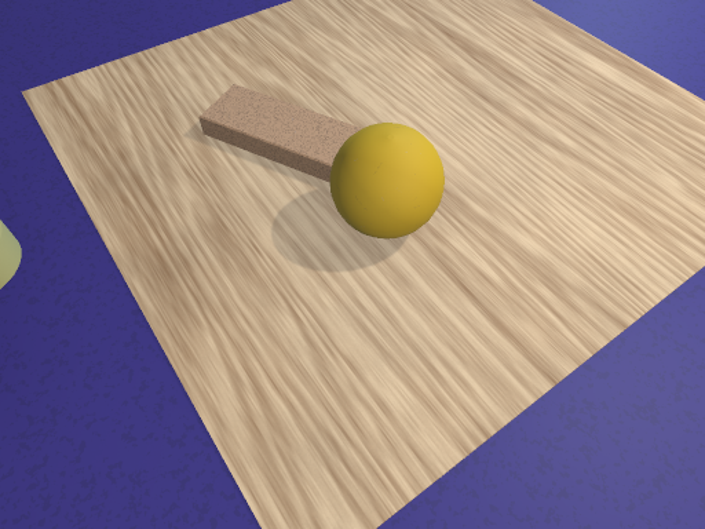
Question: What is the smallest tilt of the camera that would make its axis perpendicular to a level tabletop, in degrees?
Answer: 36°

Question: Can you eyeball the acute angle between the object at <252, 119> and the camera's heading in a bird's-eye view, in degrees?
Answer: 64°

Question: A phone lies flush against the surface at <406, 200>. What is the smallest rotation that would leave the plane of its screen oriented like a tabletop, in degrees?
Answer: 64°

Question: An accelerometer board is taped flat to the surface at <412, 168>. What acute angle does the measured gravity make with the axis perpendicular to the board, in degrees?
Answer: 37°

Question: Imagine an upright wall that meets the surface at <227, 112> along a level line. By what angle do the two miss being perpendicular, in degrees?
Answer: 0°

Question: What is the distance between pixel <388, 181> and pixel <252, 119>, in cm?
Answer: 11.7 cm

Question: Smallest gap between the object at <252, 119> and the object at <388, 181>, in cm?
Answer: 0.9 cm

